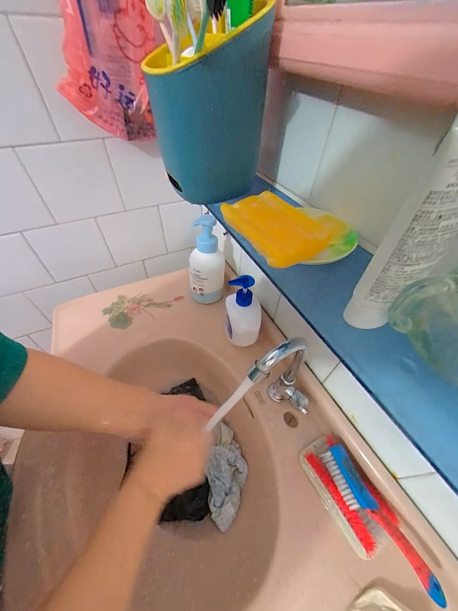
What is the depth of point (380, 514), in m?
0.277
